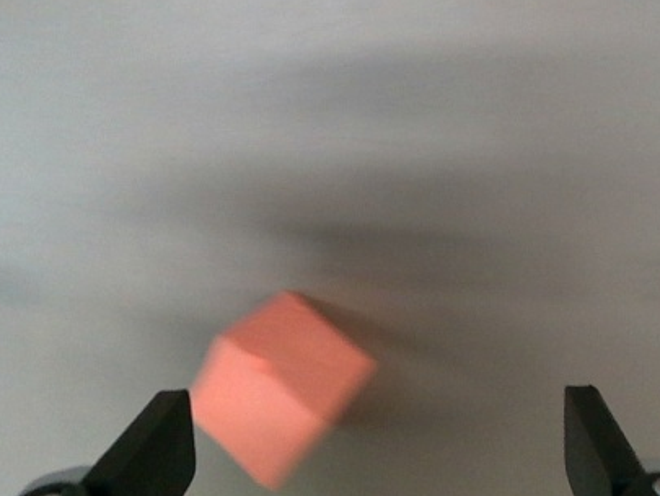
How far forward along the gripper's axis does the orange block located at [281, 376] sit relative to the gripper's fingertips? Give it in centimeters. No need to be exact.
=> 13 cm
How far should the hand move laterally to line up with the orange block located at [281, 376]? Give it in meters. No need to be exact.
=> left: 0.05 m
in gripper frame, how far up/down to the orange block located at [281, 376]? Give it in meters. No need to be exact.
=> down: 0.05 m
